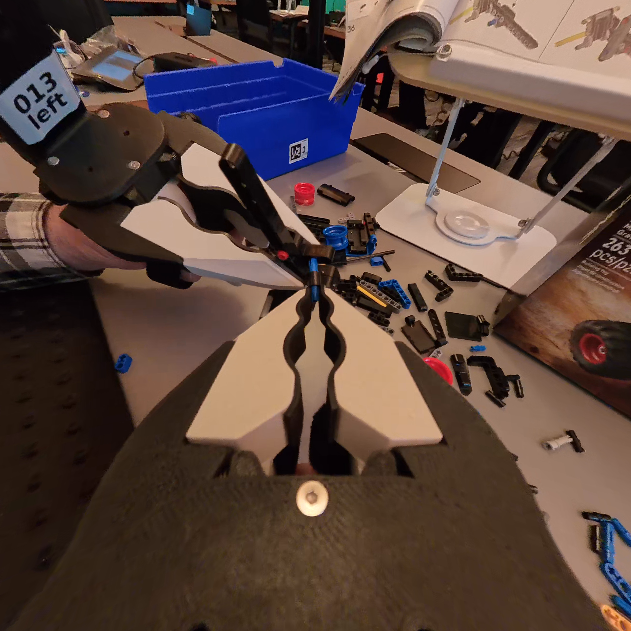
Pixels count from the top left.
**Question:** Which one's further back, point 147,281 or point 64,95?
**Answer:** Point 147,281.

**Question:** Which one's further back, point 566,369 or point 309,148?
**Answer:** Point 309,148.

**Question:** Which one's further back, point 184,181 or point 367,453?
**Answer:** Point 184,181.

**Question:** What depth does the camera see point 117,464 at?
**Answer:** 5.8 centimeters.

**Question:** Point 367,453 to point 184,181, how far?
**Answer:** 16.7 centimeters.

